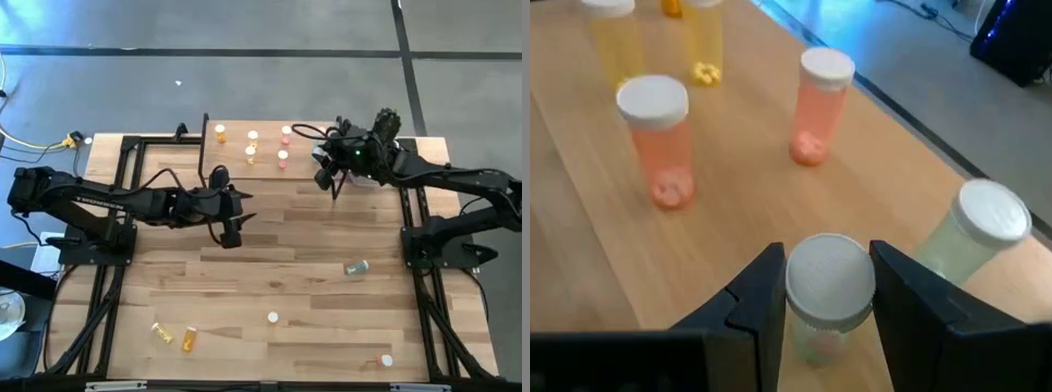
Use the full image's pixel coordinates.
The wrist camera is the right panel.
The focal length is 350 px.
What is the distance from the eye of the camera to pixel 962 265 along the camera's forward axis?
0.453ft

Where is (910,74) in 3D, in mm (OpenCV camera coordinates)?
(741, -753, 2177)

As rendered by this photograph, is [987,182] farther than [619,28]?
No

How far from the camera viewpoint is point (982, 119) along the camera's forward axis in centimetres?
198.6

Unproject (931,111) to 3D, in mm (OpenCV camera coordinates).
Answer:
(793, -474, 1971)

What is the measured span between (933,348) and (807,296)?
0.035m

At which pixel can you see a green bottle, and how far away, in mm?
(824, 300), 90 mm

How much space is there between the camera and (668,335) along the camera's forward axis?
3.6 centimetres

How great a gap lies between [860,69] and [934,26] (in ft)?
3.180

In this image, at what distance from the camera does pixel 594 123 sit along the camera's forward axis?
209mm

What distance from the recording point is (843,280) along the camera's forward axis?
92mm

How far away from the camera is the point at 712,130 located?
220mm

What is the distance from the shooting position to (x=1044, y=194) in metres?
1.672

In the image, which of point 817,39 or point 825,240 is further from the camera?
point 817,39

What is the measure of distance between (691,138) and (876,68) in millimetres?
2186

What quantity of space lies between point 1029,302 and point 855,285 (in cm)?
13.4

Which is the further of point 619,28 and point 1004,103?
point 1004,103

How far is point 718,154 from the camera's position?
0.208 m
